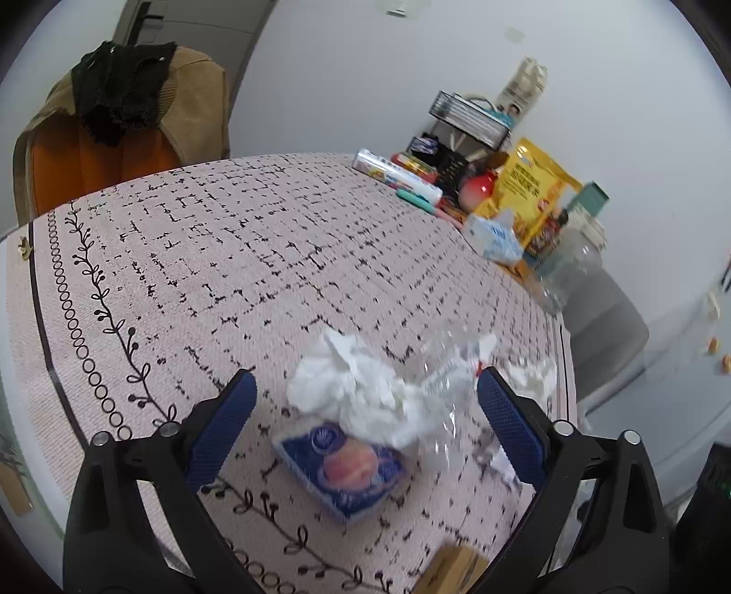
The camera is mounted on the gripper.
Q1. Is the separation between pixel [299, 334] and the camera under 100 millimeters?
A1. no

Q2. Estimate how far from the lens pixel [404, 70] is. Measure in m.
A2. The camera is 0.861 meters from pixel [404, 70].

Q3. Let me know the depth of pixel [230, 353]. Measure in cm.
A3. Maybe 18.2 centimeters.

